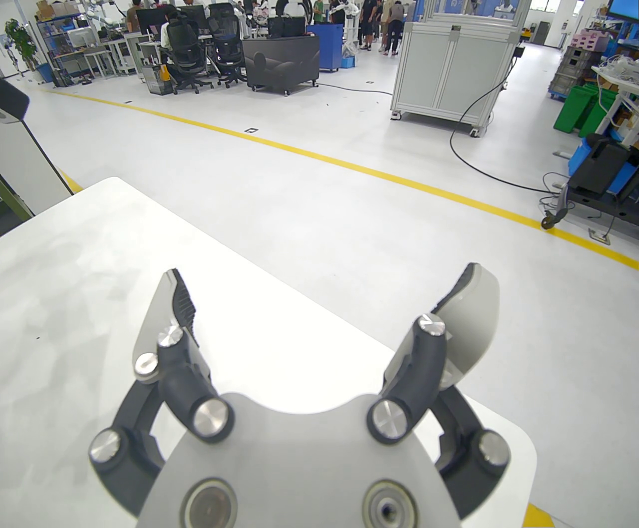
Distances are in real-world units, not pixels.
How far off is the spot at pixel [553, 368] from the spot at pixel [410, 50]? I get 265.3 cm.
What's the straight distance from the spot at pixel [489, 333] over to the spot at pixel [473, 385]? About 98.7 cm.
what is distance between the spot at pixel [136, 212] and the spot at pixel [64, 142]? Around 233.0 cm, point to point.
